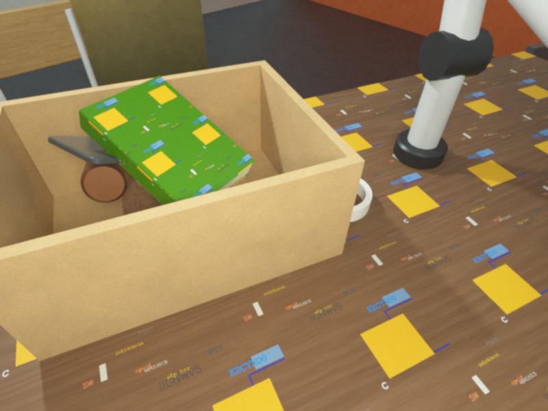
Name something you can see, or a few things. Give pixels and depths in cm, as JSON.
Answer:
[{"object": "can", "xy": [104, 181], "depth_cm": 43.7}, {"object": "book", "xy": [165, 142], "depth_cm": 41.7}]

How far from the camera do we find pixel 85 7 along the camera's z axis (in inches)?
85.51

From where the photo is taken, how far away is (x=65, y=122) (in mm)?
523

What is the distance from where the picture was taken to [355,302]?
46.5 centimetres

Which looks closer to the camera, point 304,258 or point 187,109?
point 187,109

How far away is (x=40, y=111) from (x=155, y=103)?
19.1 cm

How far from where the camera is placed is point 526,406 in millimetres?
379

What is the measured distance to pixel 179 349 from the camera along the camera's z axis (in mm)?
417

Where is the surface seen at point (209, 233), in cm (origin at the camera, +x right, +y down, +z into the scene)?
(-6.8, 3.0, 38.0)

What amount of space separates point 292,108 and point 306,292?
26.0 cm

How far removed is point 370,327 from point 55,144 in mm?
460

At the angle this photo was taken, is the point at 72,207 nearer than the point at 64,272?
No

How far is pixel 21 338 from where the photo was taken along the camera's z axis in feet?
1.211

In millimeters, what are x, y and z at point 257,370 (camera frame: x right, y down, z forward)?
(-19, 186, 402)

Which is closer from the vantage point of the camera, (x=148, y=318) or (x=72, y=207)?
(x=148, y=318)

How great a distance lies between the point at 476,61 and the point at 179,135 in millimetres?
456

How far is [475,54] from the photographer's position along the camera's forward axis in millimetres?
532

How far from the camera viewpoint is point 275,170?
0.655 meters
